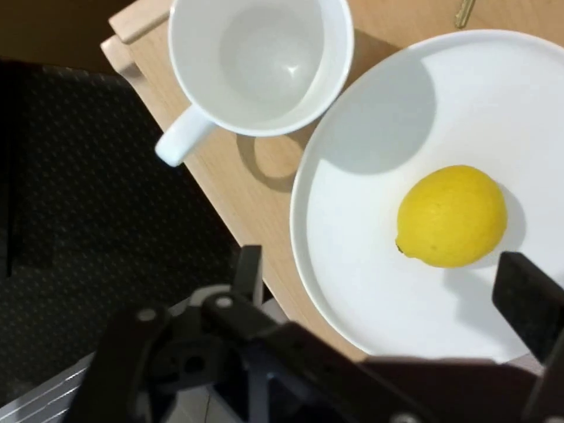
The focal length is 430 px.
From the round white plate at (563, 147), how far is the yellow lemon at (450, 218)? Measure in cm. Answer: 12.0 centimetres
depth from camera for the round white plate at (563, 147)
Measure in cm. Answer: 32.2 centimetres
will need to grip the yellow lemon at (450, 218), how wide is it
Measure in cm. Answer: 7.0 centimetres
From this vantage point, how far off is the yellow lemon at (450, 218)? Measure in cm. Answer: 27.9 centimetres
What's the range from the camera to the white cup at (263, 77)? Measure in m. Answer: 0.303 metres
